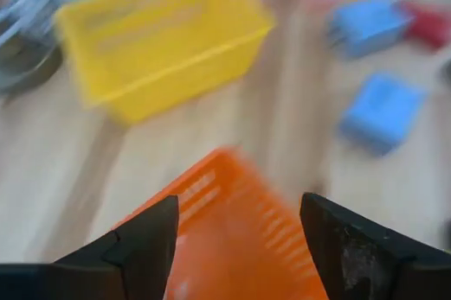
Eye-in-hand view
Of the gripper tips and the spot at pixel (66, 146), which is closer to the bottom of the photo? the gripper tips
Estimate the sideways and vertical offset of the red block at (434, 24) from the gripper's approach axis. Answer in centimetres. 20.0 centimetres right, 8.6 centimetres up
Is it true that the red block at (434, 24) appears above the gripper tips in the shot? yes
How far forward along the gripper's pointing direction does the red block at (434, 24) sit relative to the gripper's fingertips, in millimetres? 203 millimetres
